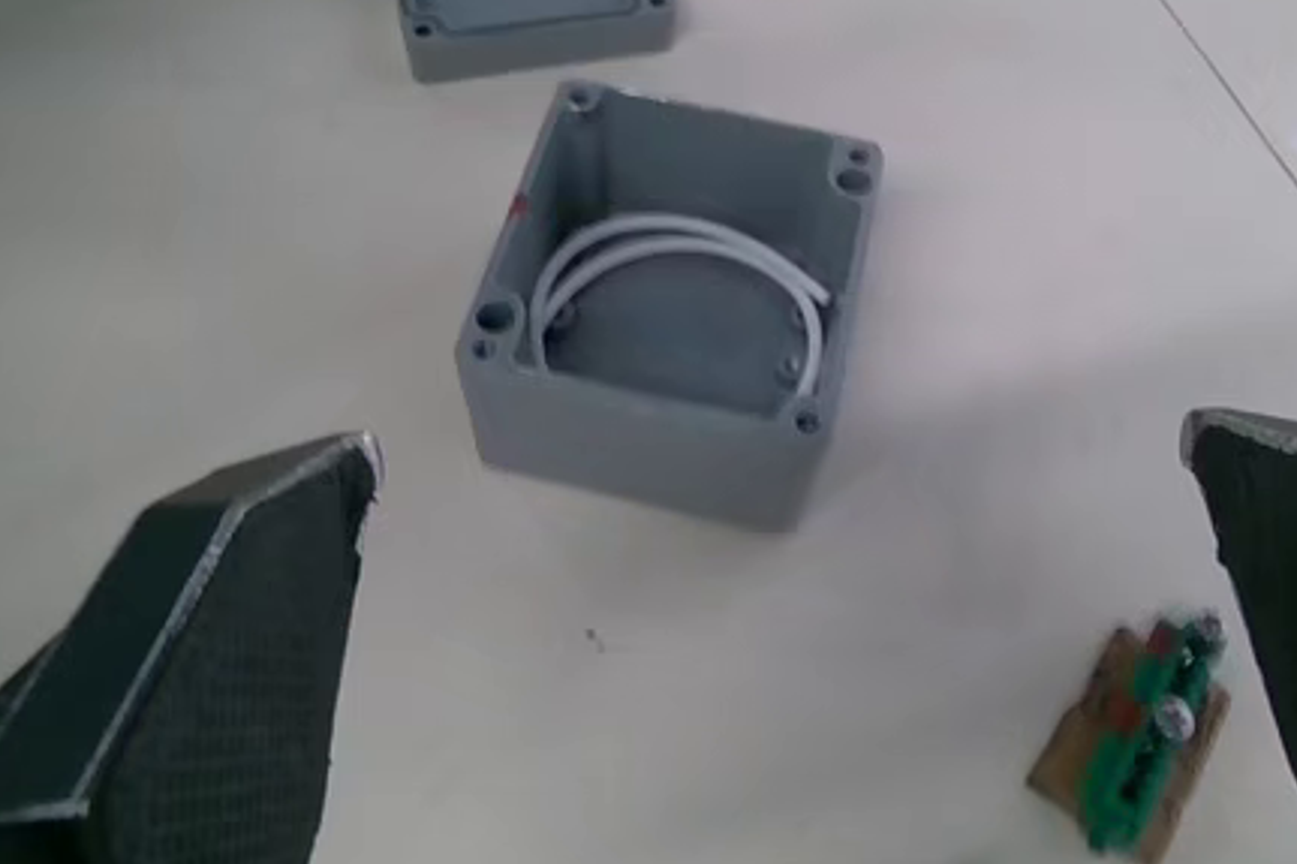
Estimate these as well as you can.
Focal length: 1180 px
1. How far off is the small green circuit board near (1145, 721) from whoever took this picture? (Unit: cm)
21.6 centimeters
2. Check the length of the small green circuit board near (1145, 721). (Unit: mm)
48 millimeters
